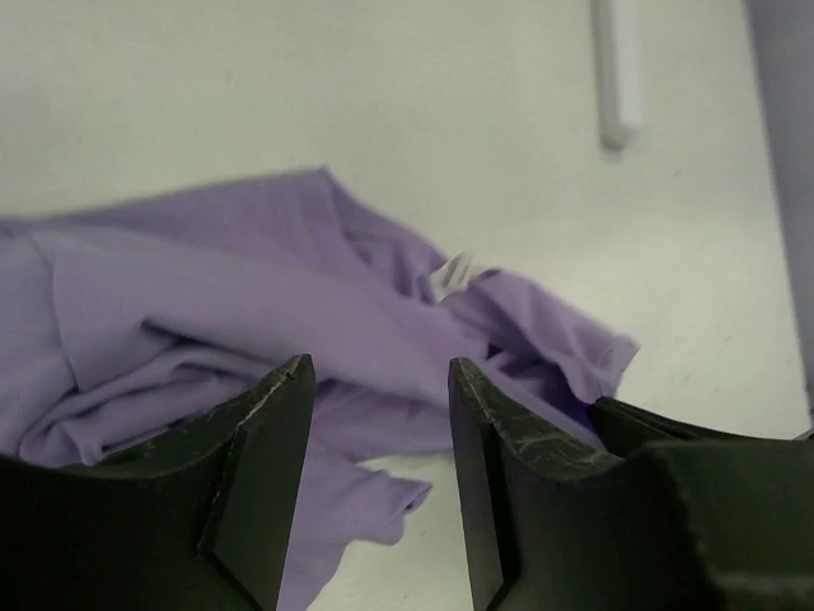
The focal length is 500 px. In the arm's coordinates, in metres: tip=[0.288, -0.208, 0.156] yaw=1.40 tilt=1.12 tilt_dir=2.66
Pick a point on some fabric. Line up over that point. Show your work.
Fabric: pixel (148, 308)
Where the gripper would land: (251, 373)
Offset right in the picture ≈ -0.057 m
Offset up in the picture ≈ 0.024 m
Picture right, in the arm's axes = (cos(yaw), sin(yaw)) = (cos(1.40), sin(1.40)) = (0.170, 0.985)
Picture up, in the arm's axes = (-sin(yaw), cos(yaw)) = (-0.985, 0.170)
Move = offset right × picture right + offset up × picture up = -0.057 × (0.170, 0.985) + 0.024 × (-0.985, 0.170) = (-0.033, -0.052) m
New position = tip + move = (0.288, -0.208) + (-0.033, -0.052) = (0.255, -0.260) m
Distance to move = √((-0.033)² + (-0.052)²) = 0.062 m
Lined up before the move (within 0.02 m)? 0.062 ≥ 0.02, so no
